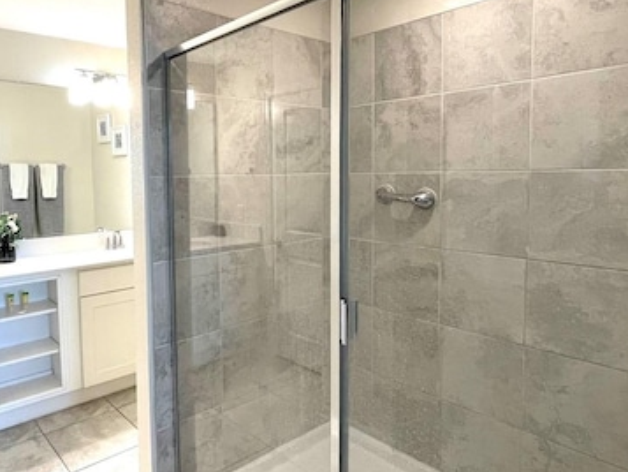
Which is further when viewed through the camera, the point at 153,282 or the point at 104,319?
the point at 104,319

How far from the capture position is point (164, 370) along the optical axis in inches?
70.4

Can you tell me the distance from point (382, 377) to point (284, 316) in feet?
1.94

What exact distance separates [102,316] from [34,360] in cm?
54

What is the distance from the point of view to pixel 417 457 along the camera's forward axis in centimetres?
227

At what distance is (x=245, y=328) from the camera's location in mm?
2014

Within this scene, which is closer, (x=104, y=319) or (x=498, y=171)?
(x=498, y=171)

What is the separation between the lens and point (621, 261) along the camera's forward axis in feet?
5.56

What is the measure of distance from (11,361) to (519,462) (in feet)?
8.33

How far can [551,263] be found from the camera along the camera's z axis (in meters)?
1.83

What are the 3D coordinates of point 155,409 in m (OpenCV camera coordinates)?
(-0.65, 0.69, 1.77)

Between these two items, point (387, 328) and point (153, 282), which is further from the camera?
point (387, 328)

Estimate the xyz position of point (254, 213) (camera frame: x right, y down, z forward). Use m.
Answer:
(-0.28, -0.10, 1.98)

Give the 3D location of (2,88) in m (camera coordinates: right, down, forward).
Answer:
(-2.03, -0.96, 2.55)

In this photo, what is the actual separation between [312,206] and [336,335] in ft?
2.03

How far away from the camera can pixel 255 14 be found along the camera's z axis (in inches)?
60.3

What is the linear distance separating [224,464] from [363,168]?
55.8 inches

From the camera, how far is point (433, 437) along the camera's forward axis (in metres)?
2.23

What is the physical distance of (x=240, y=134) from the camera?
6.22 ft

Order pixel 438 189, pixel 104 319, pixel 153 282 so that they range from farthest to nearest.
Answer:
pixel 104 319 → pixel 438 189 → pixel 153 282

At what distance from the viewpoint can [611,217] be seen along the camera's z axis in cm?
170

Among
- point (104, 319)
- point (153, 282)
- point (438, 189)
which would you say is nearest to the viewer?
point (153, 282)

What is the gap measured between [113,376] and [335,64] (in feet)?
7.91
